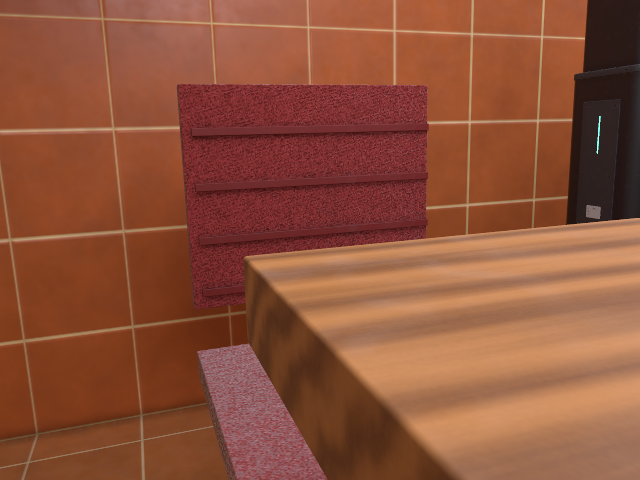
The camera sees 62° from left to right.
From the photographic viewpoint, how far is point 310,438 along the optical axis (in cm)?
19.1

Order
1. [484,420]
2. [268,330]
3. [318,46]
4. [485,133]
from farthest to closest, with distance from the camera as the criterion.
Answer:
1. [485,133]
2. [318,46]
3. [268,330]
4. [484,420]

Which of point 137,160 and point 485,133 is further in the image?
point 485,133

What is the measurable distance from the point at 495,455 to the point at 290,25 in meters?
1.708

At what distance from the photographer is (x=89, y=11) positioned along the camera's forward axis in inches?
57.93

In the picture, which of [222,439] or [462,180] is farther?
[462,180]

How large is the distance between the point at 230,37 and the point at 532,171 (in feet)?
3.998

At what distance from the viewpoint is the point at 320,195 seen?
127.7 centimetres

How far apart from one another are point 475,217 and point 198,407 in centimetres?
119.2

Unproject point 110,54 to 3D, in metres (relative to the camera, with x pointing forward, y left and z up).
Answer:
(1.506, 0.590, 0.523)

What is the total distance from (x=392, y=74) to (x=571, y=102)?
76.7 cm

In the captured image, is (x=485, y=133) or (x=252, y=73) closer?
(x=252, y=73)

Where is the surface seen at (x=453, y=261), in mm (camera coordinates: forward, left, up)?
(264, -66, -11)

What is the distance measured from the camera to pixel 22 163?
1481mm

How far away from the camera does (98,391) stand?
5.429ft

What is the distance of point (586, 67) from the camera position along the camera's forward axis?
140.3 centimetres

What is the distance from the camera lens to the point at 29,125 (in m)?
1.471

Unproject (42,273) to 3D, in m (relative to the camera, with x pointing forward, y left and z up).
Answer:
(1.546, 0.802, -0.097)

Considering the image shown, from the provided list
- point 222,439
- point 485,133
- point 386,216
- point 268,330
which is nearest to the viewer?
point 268,330

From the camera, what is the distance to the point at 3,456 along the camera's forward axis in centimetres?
151.0

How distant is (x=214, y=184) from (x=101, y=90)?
0.590 m

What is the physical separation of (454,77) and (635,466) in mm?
1917

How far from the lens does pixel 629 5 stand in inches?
49.96
